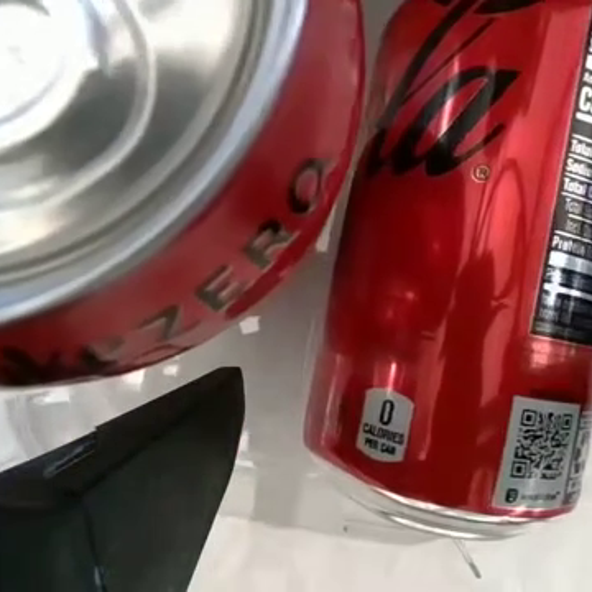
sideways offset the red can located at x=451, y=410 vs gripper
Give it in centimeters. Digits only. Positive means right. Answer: 0.5
